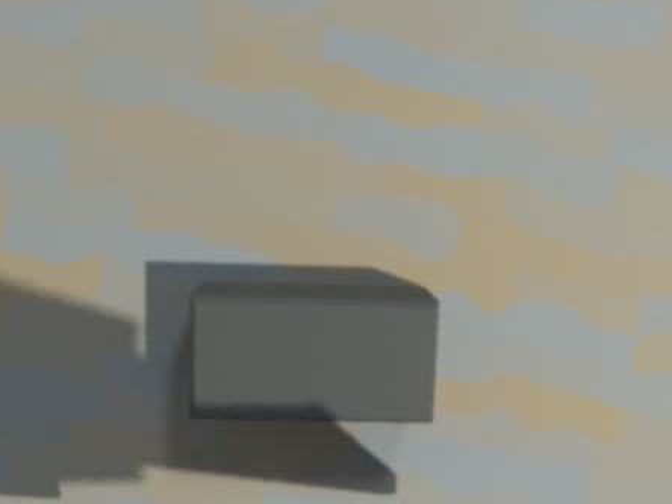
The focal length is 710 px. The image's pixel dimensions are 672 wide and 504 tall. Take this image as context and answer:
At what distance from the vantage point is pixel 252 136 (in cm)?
16.9

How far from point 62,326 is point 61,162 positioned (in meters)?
0.040

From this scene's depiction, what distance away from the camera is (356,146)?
170mm

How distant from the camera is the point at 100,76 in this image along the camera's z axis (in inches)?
6.52

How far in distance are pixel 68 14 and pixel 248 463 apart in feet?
0.382

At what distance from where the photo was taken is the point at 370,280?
17.4 cm

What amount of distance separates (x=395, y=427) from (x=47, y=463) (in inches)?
3.46

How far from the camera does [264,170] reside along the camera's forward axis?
17.0 centimetres

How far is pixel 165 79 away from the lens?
0.166 meters

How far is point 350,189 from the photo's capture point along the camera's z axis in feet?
0.561

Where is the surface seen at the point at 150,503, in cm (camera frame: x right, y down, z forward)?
(-4.7, 6.4, 17.8)

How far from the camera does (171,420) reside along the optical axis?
17.6 cm

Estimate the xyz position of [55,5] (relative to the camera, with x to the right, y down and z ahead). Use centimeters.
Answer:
(-6.5, -5.7, 16.3)

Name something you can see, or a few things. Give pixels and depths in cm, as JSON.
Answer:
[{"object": "block", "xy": [312, 353], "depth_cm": 15.3}]
